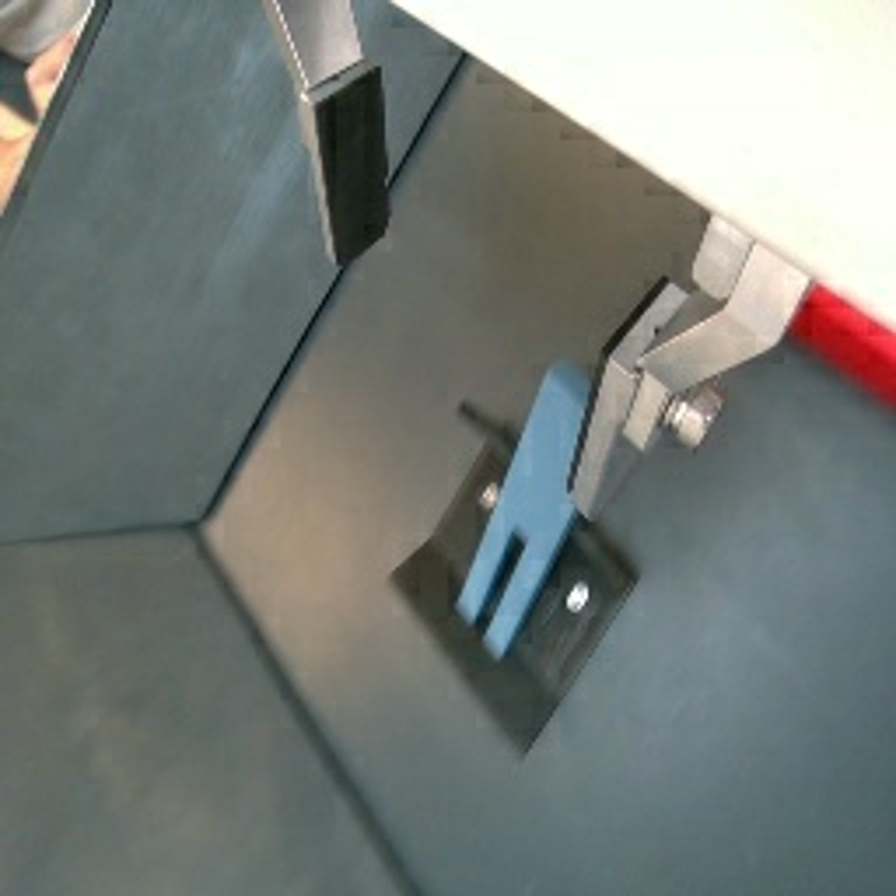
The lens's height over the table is 36.9 centimetres.
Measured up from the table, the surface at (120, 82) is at 12.9 centimetres.
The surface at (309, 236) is 2.8 centimetres above the table.
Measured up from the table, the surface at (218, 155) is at 8.1 centimetres.
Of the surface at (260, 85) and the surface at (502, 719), the surface at (502, 719) is lower.
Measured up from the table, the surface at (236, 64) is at 9.2 centimetres.
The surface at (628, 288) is 0.0 centimetres above the table.
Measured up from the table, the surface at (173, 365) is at 5.5 centimetres.
